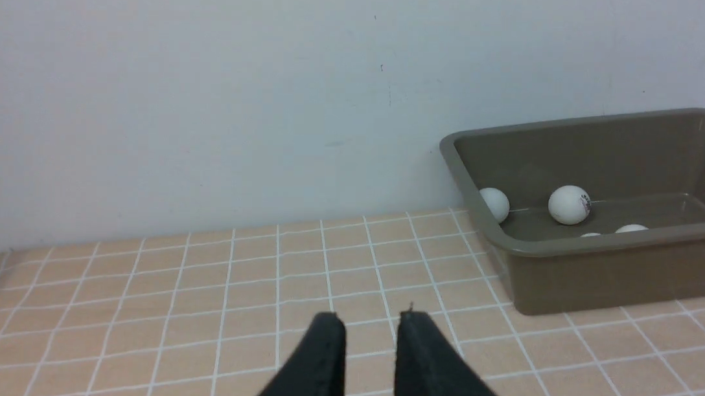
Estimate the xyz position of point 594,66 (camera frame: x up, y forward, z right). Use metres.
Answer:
(0.133, 0.594, 0.244)

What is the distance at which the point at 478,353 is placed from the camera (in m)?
0.45

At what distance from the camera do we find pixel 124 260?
0.59m

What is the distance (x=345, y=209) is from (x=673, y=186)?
35.7cm

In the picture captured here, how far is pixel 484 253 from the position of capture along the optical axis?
22.24 inches

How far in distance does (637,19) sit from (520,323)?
1.069ft

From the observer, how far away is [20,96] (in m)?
0.56

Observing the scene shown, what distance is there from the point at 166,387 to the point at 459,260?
0.921 feet

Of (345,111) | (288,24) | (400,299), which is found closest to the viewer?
(400,299)

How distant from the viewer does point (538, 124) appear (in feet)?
1.99

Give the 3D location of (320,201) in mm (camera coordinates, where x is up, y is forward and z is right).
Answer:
(-4, 646, -35)

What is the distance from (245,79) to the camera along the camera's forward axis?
57.4cm

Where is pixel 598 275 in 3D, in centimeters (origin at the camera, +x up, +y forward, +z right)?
(-6.0, 45.0, 19.0)

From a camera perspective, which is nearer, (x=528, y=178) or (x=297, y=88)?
(x=297, y=88)

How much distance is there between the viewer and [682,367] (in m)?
0.42

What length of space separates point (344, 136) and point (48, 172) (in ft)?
1.00

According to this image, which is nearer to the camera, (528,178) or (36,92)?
(36,92)

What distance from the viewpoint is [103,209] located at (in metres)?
0.63

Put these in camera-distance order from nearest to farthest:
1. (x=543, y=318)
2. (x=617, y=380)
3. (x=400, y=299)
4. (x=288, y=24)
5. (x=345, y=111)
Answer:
(x=617, y=380) → (x=543, y=318) → (x=400, y=299) → (x=288, y=24) → (x=345, y=111)

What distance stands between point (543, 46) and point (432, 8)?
119 millimetres

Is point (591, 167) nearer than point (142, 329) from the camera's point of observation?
No

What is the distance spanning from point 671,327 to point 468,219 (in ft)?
0.73

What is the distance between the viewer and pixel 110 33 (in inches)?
21.41
